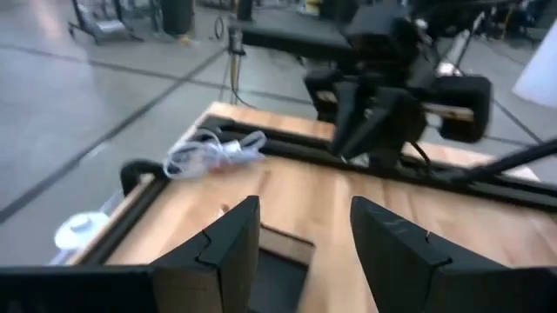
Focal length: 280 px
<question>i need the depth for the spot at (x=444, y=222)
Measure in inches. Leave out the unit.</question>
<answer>18.2</answer>
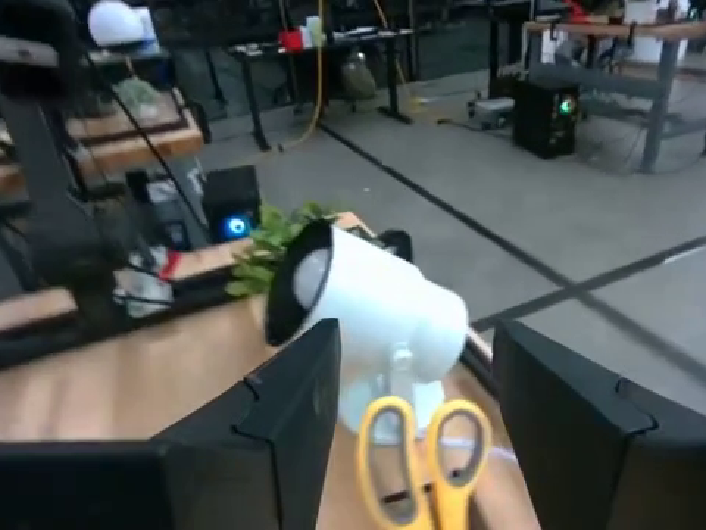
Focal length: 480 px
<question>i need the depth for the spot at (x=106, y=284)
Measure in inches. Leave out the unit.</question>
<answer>24.0</answer>
